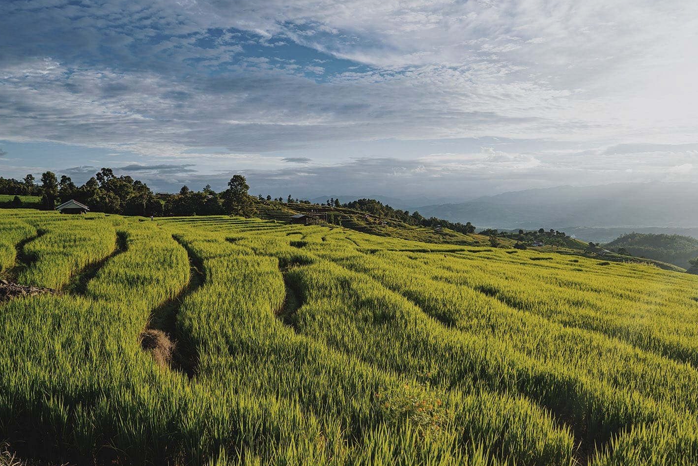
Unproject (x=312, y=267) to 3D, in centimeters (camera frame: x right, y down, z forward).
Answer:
(-132, 127, 1208)

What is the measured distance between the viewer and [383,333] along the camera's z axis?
19.9ft

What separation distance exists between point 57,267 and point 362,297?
330 inches

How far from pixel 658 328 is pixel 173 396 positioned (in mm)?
10384

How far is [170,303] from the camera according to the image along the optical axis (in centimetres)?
796

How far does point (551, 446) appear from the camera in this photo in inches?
122

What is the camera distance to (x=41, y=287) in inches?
305

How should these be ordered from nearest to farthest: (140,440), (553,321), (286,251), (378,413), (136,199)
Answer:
(140,440) < (378,413) < (553,321) < (286,251) < (136,199)

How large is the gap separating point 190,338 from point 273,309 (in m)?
2.22

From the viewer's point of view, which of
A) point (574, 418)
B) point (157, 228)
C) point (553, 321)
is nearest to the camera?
point (574, 418)

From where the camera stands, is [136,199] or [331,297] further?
[136,199]

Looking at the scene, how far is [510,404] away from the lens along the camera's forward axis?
142 inches

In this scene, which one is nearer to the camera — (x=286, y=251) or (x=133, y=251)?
(x=133, y=251)

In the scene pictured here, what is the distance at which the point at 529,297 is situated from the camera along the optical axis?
32.8 ft

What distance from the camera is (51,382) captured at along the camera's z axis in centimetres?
352

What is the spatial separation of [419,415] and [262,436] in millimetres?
1405

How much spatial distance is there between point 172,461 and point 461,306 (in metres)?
6.86

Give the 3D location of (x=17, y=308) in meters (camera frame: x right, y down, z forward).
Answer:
(-5.68, 1.31, 5.77)

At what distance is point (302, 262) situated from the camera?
14.3m

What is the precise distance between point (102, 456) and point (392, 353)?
363cm

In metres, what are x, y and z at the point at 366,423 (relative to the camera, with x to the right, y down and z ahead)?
(0.18, 1.94, 3.35)

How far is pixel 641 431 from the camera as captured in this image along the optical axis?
347 centimetres

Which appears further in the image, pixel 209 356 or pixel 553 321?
pixel 553 321
